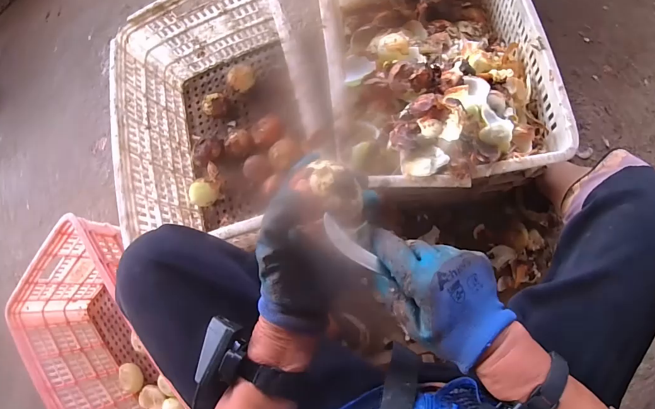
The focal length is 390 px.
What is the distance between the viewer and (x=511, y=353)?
281mm

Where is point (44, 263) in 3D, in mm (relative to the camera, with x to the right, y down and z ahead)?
(-574, 108, 627)

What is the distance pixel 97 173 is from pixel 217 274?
2.469 feet

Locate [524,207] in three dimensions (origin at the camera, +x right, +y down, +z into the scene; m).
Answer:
(0.383, 0.001, 0.690)

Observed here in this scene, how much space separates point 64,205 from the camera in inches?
36.79

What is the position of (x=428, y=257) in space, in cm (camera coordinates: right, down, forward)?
(8.4, 4.3, 31.2)

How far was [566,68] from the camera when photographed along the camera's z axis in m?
0.71

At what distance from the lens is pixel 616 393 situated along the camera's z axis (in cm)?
29.6

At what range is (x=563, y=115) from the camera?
0.46 meters

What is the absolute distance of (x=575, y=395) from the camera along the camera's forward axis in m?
0.26

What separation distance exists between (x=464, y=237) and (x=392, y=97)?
32.7 centimetres

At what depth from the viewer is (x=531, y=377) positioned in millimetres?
270

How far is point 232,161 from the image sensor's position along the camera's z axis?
0.80 meters

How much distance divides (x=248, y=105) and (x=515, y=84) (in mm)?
572

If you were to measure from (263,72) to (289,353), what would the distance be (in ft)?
2.30

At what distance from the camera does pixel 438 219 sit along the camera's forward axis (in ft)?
2.50

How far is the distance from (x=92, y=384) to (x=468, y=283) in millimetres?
853

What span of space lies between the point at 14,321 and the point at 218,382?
2.112ft
